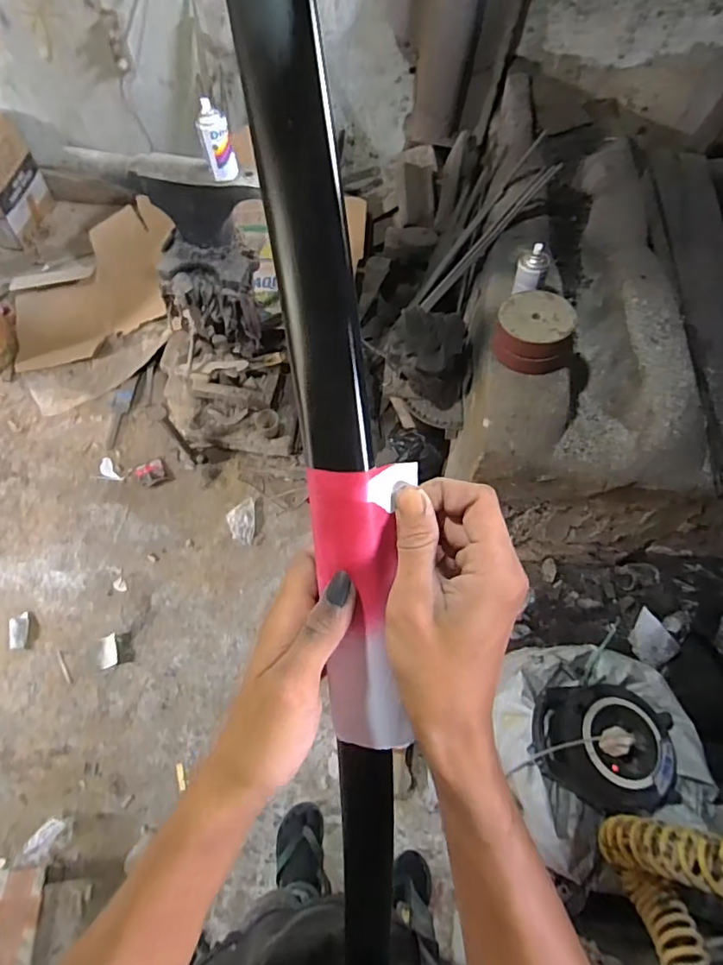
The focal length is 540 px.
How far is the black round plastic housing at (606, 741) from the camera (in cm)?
94.5
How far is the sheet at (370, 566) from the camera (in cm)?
29.2
